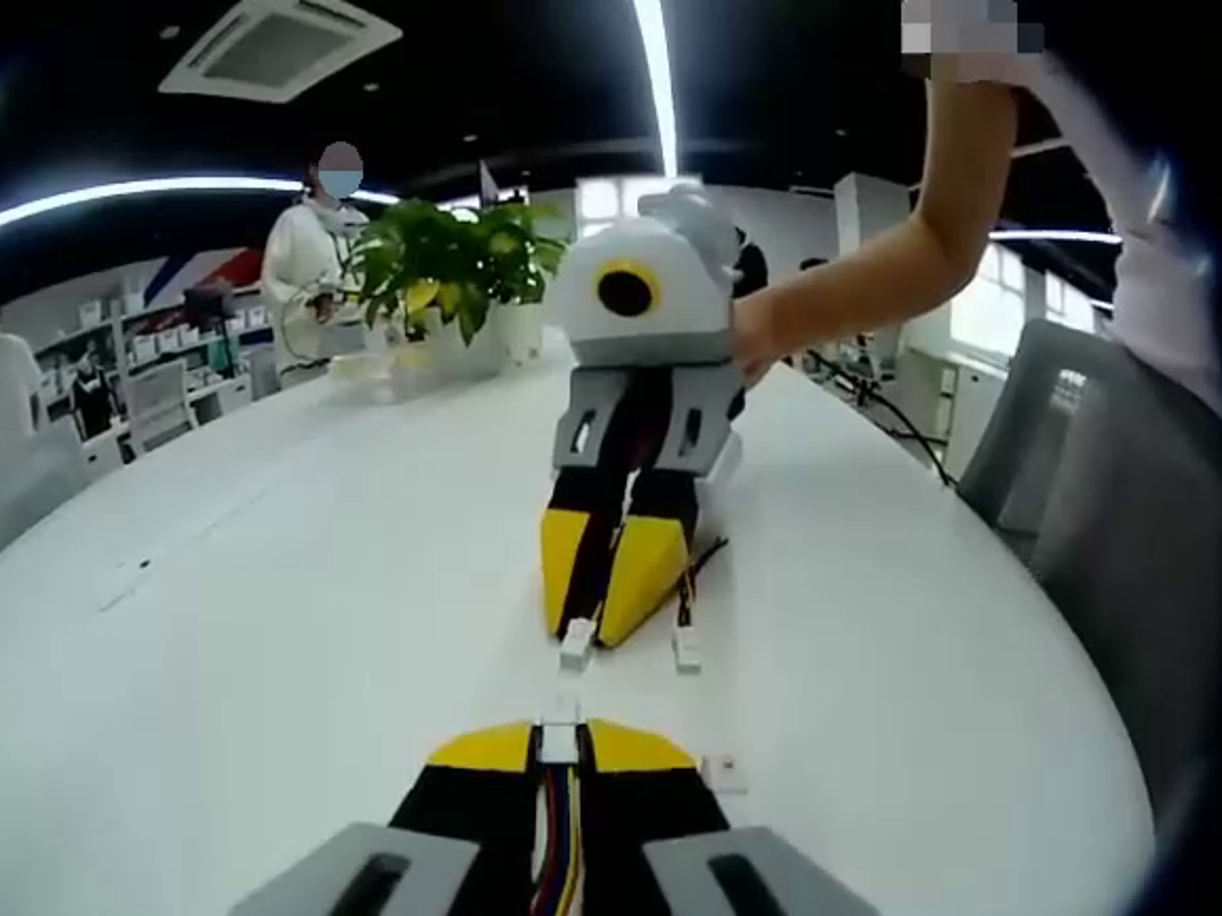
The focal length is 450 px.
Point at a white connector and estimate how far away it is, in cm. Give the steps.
Position in the image: (577, 646)
Edge pixels: (571, 671), (581, 619)
Apparent size = √((581 - 571)² + (671 - 619)²) = 53 px
Physical size ≈ 1.9 cm
Depth = focal length × physical size / apparent size = 450 × 1.9 / 53 = 16.1 cm
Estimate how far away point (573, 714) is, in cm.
12.0
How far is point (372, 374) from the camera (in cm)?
60.0
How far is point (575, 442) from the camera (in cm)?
19.9
